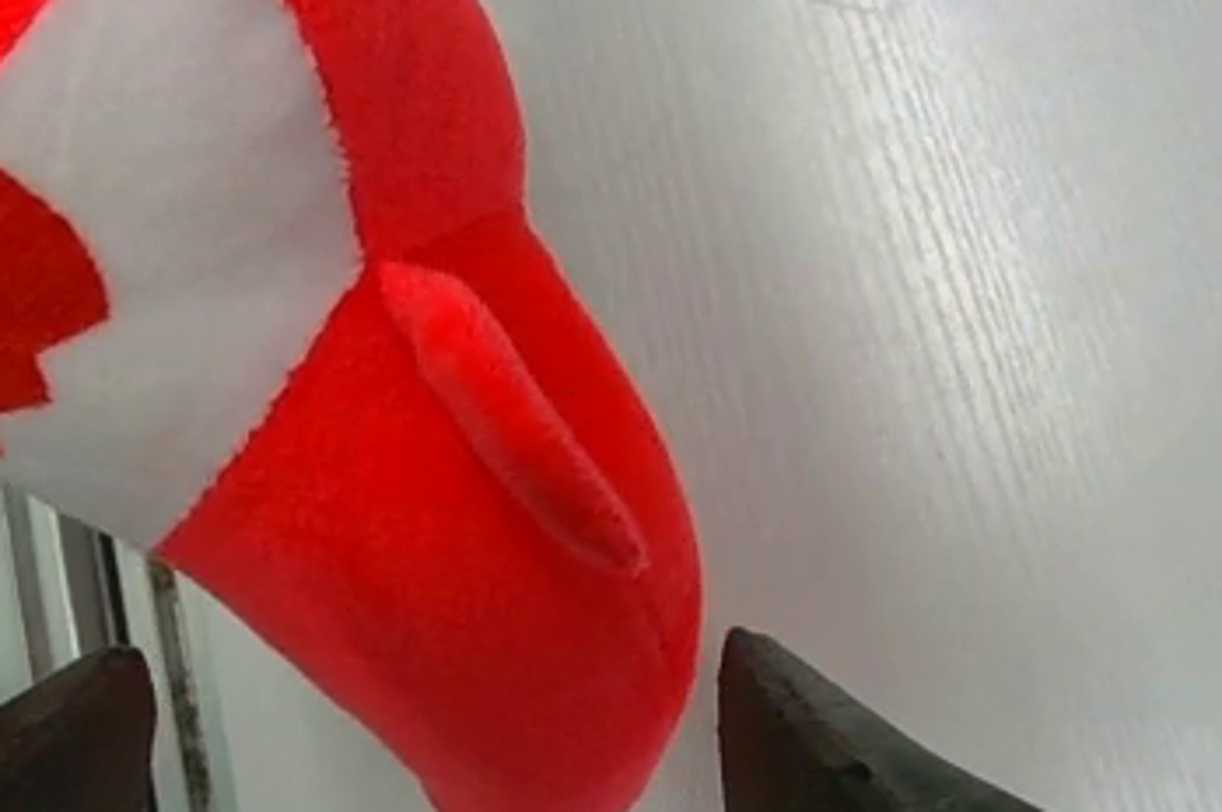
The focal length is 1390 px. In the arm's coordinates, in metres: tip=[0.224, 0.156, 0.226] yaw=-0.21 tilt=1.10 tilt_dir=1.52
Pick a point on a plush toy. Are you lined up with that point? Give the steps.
Plush toy: pixel (89, 82)
Spot straight below the gripper: (537, 696)
Offset right in the image ≈ -0.027 m
Offset up in the image ≈ 0.062 m
Image right, in the arm's axes = (cos(yaw), sin(yaw)) = (cos(-0.21), sin(-0.21)) = (0.978, -0.208)
Image up, in the arm's axes = (-sin(yaw), cos(yaw)) = (0.208, 0.978)
Move = offset right × image right + offset up × image up = -0.027 × (0.978, -0.208) + 0.062 × (0.208, 0.978) = (-0.014, 0.066) m
Target = tip + move = (0.224, 0.156) + (-0.014, 0.066) = (0.210, 0.222) m
Length of the move = √((-0.014)² + 0.066²) = 0.067 m
Lined up (within 0.02 m)? 0.067 ≥ 0.02, so no
